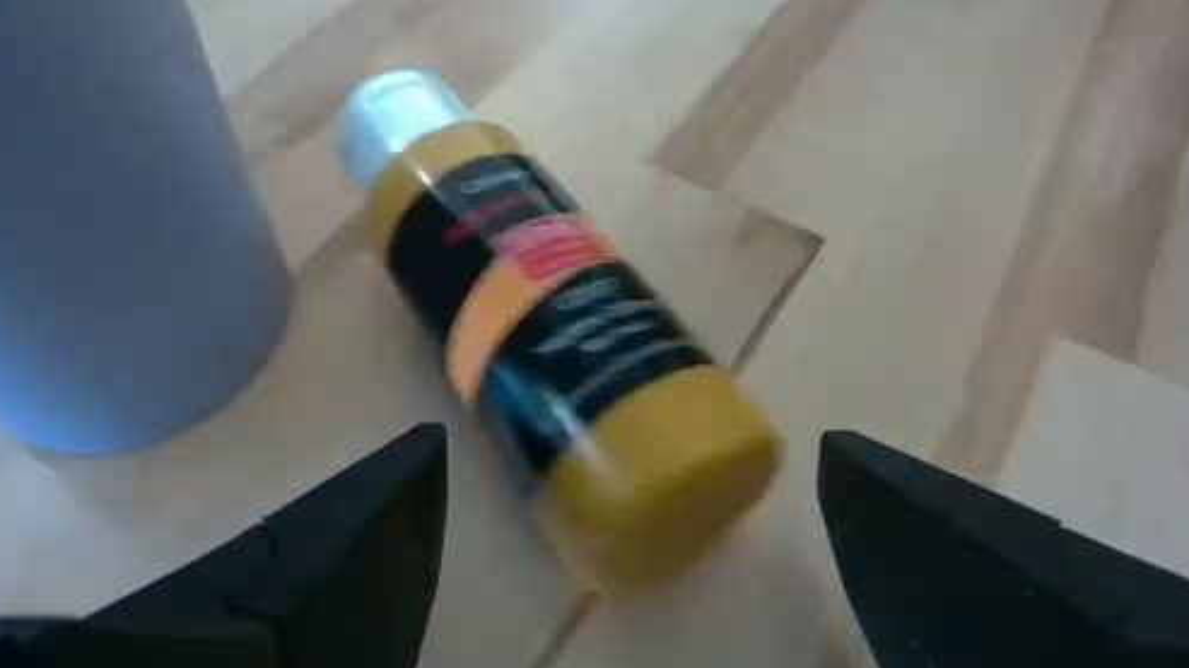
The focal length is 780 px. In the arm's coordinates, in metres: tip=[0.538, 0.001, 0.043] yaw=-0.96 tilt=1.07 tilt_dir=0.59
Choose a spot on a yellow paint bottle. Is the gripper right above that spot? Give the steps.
Yellow paint bottle: pixel (558, 353)
Spot straight below the gripper: (636, 458)
Offset right in the image ≈ -0.011 m
Offset up in the image ≈ 0.009 m
Image right, in the arm's axes = (cos(yaw), sin(yaw)) = (cos(-0.96), sin(-0.96)) = (0.574, -0.819)
Image up, in the arm's axes = (-sin(yaw), cos(yaw)) = (0.819, 0.574)
Move = offset right * image right + offset up * image up = -0.011 * (0.574, -0.819) + 0.009 * (0.819, 0.574) = (0.001, 0.014) m
New position = tip + move = (0.538, 0.001) + (0.001, 0.014) = (0.539, 0.015) m
Distance to move = sqrt(0.001^2 + 0.014^2) = 0.014 m
Lined up (within 0.02 m)? 0.014 < 0.02, so yes
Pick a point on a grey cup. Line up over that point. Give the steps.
Grey cup: pixel (3, 148)
Spot straight below the gripper: (636, 458)
Offset right in the image ≈ -0.073 m
Offset up in the image ≈ 0.014 m
Image right, in the arm's axes = (cos(yaw), sin(yaw)) = (cos(-0.96), sin(-0.96)) = (0.574, -0.819)
Image up, in the arm's axes = (-sin(yaw), cos(yaw)) = (0.819, 0.574)
Move = offset right * image right + offset up * image up = -0.073 * (0.574, -0.819) + 0.014 * (0.819, 0.574) = (-0.030, 0.068) m
New position = tip + move = (0.538, 0.001) + (-0.030, 0.068) = (0.508, 0.069) m
Distance to move = sqrt((-0.030)^2 + 0.068^2) = 0.074 m
Lined up before moving (within 0.02 m)? 0.074 >= 0.02, so no
